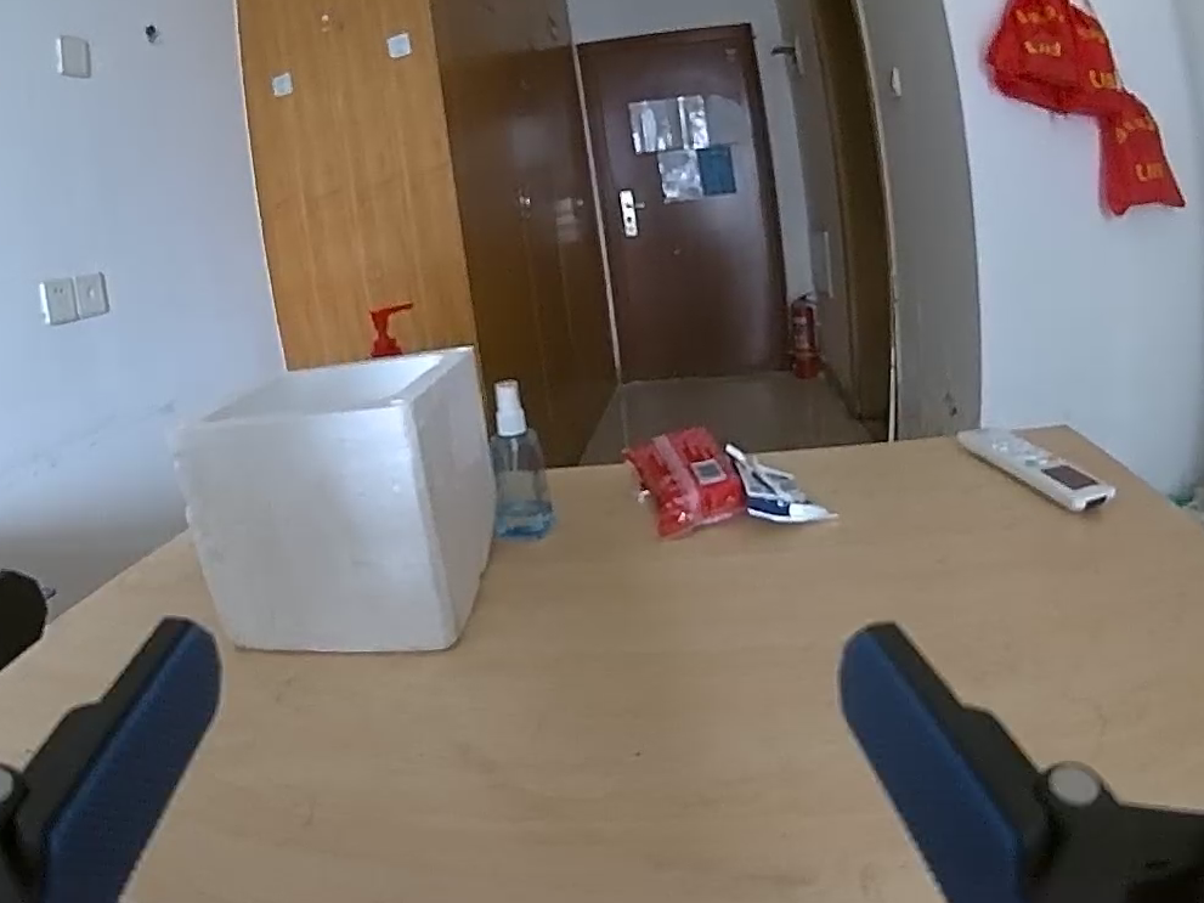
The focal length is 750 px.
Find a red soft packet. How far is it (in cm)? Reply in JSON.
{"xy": [682, 487], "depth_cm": 56.6}
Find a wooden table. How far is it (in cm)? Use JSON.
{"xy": [710, 739], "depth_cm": 32.8}
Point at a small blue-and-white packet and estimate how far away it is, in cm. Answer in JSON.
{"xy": [776, 502], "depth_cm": 54.0}
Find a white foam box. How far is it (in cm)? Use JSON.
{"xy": [339, 512], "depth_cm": 42.7}
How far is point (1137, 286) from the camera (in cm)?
136.9
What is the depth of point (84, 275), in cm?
131.4
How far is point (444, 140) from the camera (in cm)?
179.5
